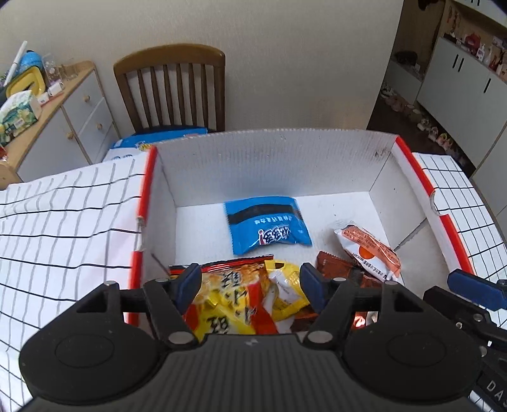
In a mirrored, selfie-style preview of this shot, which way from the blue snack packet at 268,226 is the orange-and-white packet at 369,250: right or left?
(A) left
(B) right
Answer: (A)
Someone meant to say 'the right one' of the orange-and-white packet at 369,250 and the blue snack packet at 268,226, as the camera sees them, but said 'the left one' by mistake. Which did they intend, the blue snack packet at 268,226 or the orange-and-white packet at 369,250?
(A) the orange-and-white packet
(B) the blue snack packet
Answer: (A)
